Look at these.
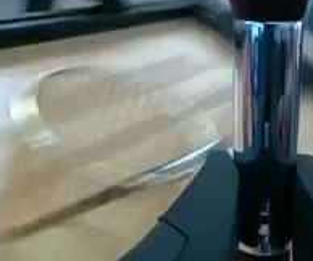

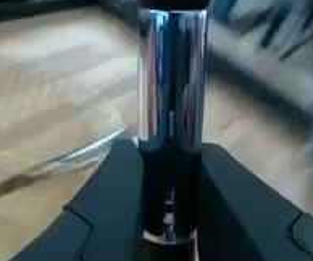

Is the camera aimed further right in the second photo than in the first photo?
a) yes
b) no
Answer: a
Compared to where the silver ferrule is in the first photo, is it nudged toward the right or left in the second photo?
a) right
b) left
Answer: b
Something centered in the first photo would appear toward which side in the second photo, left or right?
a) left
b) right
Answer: a
